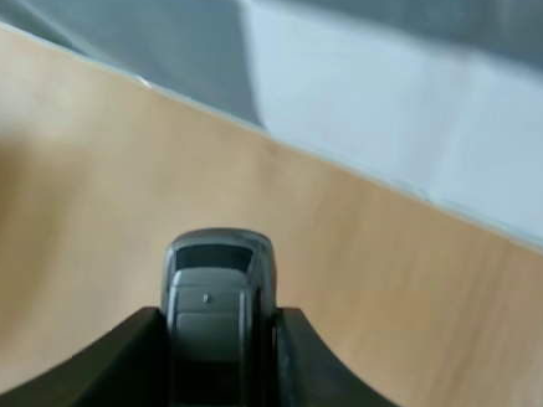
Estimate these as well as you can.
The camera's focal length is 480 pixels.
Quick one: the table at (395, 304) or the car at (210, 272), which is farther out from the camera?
table
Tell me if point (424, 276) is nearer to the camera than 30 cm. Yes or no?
Yes.
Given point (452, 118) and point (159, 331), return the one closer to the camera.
point (159, 331)
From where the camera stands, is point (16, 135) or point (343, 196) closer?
point (343, 196)
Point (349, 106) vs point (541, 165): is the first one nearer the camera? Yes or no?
No.
